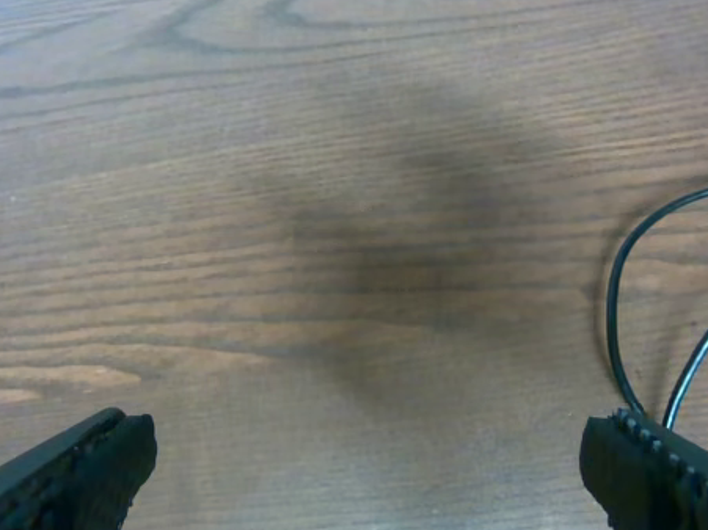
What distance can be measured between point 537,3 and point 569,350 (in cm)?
23.0

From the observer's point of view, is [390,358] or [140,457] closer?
[140,457]

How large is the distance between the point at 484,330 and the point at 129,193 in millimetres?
235

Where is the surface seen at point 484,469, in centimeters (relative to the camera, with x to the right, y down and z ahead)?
(6.1, 9.6, 23.8)

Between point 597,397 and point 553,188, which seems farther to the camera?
point 553,188

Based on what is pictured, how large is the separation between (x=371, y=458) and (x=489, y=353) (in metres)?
0.078

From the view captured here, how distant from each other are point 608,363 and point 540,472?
0.062 meters

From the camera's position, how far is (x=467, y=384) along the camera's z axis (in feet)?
0.829

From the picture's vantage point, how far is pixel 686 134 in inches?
10.99

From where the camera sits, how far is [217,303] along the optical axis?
0.291 m

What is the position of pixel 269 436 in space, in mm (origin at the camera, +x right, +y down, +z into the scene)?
(-43, 87, 261)

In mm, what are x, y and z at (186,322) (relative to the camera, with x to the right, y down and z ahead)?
(-94, 32, 291)

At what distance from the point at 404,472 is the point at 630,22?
0.302 m

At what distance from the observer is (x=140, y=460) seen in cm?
10.1

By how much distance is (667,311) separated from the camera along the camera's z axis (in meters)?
0.248

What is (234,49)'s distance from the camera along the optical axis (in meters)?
0.359

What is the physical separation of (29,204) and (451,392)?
0.969 feet

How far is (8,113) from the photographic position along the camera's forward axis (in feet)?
1.225

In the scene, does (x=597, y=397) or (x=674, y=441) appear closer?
(x=674, y=441)

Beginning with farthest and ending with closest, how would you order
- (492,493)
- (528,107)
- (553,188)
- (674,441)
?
1. (528,107)
2. (553,188)
3. (492,493)
4. (674,441)

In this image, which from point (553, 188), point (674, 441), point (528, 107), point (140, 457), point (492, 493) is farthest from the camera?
point (528, 107)

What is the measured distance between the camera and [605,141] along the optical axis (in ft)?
0.939

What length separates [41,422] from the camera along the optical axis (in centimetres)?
28.4
